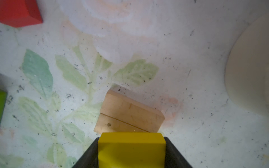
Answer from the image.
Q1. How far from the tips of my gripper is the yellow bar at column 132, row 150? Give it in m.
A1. ~0.013 m

